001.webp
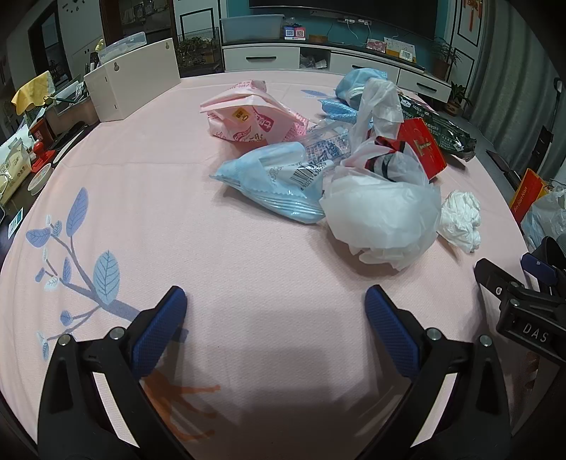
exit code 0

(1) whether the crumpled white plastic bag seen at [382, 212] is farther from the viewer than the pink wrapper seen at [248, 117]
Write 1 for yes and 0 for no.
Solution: 0
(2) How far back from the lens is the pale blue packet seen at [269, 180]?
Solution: about 13.6 centimeters
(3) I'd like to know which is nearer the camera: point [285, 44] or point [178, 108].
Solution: point [178, 108]
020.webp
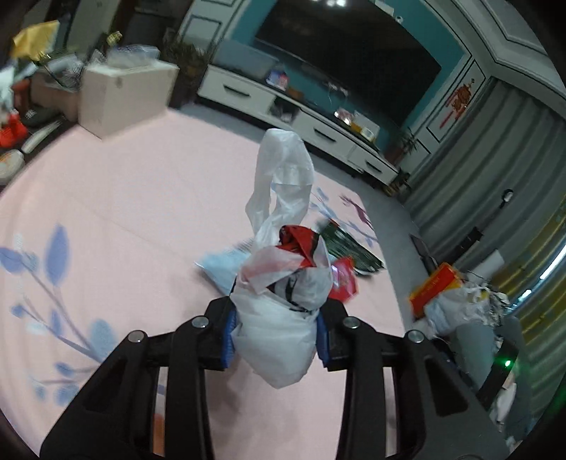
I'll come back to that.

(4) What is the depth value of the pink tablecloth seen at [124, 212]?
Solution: about 20.8 centimeters
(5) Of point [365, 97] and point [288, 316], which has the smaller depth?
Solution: point [288, 316]
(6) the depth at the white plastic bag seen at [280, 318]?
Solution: about 8.3 centimeters
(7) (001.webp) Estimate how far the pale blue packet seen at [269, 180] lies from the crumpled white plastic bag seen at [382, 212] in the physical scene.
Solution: about 7.5 centimeters
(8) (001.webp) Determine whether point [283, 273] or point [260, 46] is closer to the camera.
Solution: point [283, 273]
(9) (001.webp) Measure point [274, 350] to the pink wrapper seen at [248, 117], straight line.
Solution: about 14.4 centimeters
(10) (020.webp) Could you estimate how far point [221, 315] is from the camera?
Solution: about 8.3 centimeters
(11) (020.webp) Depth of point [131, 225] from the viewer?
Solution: about 20.4 centimeters
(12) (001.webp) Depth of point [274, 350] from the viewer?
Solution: about 9.5 centimeters
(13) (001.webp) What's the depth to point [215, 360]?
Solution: about 9.1 centimeters
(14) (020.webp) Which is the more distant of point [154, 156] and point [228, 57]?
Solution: point [228, 57]
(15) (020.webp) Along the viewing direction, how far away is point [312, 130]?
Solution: about 168.8 centimeters
